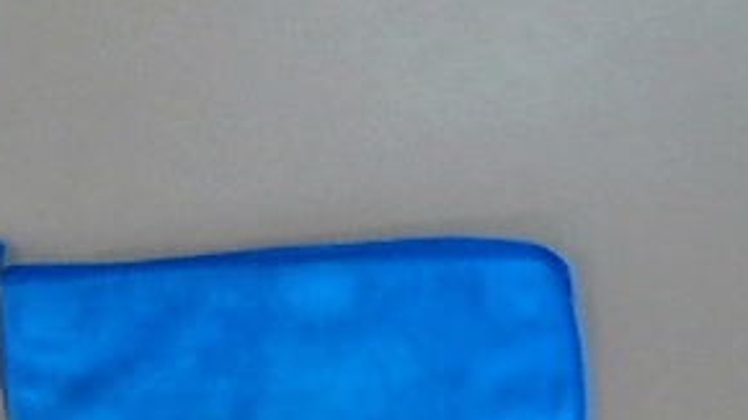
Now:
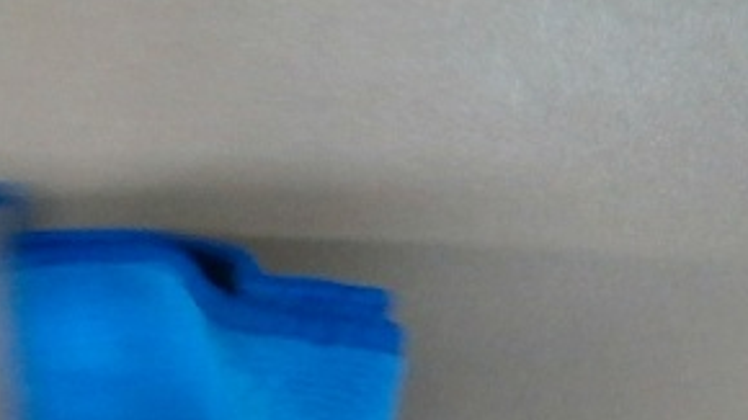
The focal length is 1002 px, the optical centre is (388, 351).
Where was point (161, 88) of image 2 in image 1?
[218, 164]
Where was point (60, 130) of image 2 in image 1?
[171, 192]
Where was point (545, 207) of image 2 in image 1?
[419, 196]
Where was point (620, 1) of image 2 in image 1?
[439, 89]
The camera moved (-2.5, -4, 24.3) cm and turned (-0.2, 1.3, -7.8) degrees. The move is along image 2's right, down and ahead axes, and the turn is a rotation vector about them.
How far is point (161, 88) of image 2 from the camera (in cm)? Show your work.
Same point in image 1: (218, 164)
Lens distortion: small
Without the rotation = (218, 164) rotated by (0.2, -1.3, 7.8) degrees = (222, 137)
Disparity in x = 222 - 161 = 61 px
Pixels from centre = 222 - 388 = -166 px
Depth = (focal length * move right - pixels from centre * move ahead) / disparity = (1002 * (-2.5) - (-166) * 24.3) / 61 = (-2505 - (-4033.8)) / 61 = 1528.8 / 61 = 25.1 cm
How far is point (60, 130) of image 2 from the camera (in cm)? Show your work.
Same point in image 1: (171, 192)
Lens distortion: small
Without the rotation = (171, 192) rotated by (0.2, -1.3, 7.8) degrees = (171, 158)
Disparity in x = 171 - 60 = 111 px
Pixels from centre = 171 - 388 = -217 px
Depth = (focal length * move right - pixels from centre * move ahead) / disparity = (1002 * (-2.5) - (-217) * 24.3) / 111 = (-2505 - (-5273.1)) / 111 = 2768.1 / 111 = 24.9 cm
